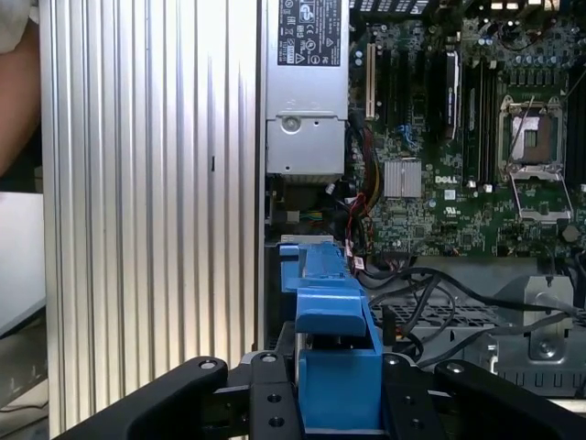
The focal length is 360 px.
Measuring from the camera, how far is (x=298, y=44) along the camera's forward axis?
0.288 m

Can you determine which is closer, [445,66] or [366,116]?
[445,66]

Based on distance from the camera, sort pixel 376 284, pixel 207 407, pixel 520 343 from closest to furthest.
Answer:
pixel 207 407
pixel 520 343
pixel 376 284

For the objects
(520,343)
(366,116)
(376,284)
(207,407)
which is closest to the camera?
(207,407)

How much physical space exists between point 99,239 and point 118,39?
0.254 m

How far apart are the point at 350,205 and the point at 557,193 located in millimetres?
269

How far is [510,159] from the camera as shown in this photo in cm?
43.4

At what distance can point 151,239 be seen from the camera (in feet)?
1.508

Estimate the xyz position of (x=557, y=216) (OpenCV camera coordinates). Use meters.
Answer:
(0.300, -0.009, 0.407)

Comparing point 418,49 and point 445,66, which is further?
point 418,49

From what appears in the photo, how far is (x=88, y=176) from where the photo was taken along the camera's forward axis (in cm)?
46.0

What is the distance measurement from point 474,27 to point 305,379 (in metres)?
0.476

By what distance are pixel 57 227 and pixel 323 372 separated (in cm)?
47.6

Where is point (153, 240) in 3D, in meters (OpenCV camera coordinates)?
(-0.176, 0.020, 0.459)

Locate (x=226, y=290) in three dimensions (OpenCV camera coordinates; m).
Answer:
(-0.084, 0.083, 0.463)

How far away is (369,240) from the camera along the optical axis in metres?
0.439

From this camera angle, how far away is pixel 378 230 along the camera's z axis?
0.439m

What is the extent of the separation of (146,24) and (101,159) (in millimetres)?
180

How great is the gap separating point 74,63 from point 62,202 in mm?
176

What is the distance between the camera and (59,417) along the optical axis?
1.529ft

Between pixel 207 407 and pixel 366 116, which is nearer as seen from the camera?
pixel 207 407

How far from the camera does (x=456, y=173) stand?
0.436 metres

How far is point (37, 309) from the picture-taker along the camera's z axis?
51.3 cm
